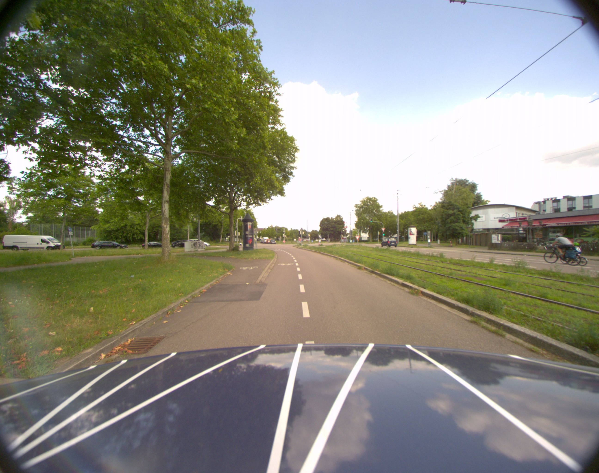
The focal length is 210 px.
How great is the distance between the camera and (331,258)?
16.2 metres

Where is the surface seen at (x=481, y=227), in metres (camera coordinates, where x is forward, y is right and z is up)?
(52.98, 45.62, 2.96)

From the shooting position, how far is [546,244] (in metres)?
24.6

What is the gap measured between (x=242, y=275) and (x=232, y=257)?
7.74 metres

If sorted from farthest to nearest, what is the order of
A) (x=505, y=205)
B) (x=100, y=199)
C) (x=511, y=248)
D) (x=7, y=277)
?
(x=505, y=205) > (x=100, y=199) > (x=511, y=248) > (x=7, y=277)

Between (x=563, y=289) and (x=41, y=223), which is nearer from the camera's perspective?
(x=563, y=289)

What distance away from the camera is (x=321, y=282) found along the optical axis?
7.95 metres

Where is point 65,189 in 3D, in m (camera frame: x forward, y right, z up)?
(30.21, -33.80, 7.10)

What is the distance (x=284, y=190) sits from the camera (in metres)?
20.2

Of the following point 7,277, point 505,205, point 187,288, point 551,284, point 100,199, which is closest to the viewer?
point 187,288

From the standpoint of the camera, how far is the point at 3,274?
9.20 metres

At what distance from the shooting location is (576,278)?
7532mm

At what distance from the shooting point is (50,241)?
33808mm

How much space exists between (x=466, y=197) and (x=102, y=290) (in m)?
46.6

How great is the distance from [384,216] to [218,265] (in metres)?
77.7

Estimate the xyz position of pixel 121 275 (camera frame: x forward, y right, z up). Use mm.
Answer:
(8184, -6967, -1415)

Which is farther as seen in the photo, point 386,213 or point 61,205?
point 386,213

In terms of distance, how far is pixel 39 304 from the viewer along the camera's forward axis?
482cm

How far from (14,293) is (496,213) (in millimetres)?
71163

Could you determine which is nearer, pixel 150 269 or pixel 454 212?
pixel 150 269

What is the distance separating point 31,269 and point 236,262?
1085 cm

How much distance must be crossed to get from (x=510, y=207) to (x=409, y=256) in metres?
51.1

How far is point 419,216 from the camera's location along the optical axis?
61.6 metres
